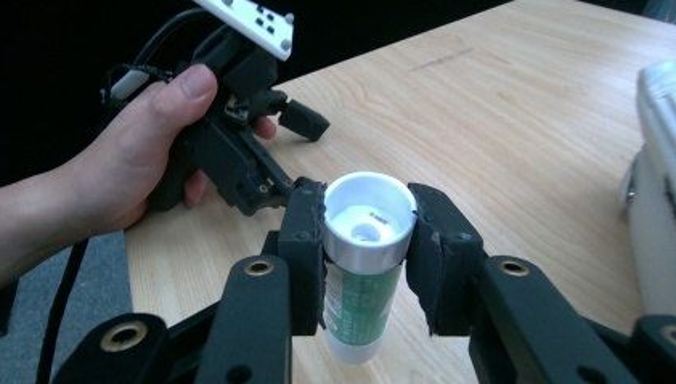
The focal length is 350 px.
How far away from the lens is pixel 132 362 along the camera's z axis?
5.0 centimetres

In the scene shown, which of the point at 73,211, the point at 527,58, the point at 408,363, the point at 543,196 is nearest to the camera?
the point at 408,363

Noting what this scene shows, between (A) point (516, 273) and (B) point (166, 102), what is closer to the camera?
(A) point (516, 273)

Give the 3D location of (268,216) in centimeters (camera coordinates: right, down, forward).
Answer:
(-5.2, 1.8, 26.2)

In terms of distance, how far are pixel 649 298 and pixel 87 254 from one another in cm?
134.7

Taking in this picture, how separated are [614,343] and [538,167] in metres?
0.229

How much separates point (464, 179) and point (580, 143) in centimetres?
10.1

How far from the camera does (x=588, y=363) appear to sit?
4.9 centimetres

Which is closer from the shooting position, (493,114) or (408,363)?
(408,363)

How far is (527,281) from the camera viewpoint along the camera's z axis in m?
0.066

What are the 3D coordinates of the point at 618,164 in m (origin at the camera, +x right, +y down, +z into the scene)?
(0.207, -0.020, 0.256)

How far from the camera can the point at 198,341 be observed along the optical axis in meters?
0.066

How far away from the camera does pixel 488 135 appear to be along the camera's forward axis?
0.968 feet

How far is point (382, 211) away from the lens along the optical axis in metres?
0.101

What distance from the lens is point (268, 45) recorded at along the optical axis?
0.598ft

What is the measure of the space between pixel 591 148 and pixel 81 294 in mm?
1245

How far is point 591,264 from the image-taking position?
20.4 cm

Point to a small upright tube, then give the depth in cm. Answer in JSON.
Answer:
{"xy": [358, 309], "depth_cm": 10.9}
